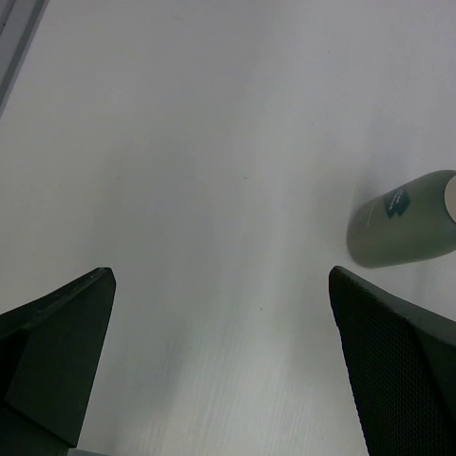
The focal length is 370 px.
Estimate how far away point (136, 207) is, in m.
0.392
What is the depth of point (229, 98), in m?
0.435
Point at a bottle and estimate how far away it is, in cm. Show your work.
Location: (425, 218)
Edge pixels: (422, 176), (446, 253)
Size in pixels = √((446 − 422)² + (253 − 176)²) = 81 px
True size ≈ 6.9 cm
Distance from the camera = focal length × true size / size in pixels = 370 × 6.9 / 81 = 31.5 cm
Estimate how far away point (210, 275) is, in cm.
39.0
